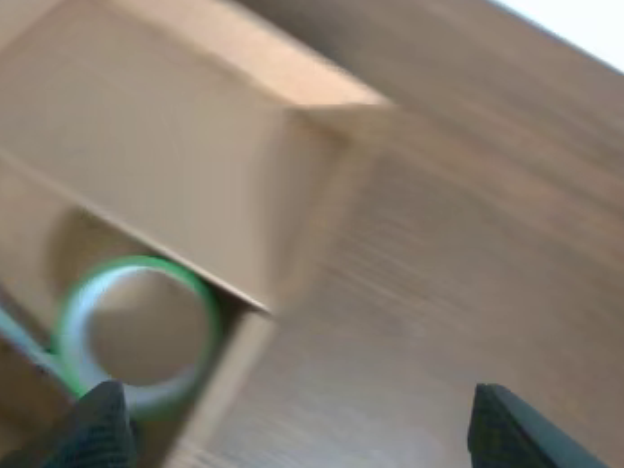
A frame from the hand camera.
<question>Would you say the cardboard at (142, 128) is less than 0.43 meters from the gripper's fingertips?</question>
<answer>Yes</answer>
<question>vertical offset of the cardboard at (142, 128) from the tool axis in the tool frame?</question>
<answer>Down: 0.031 meters</answer>
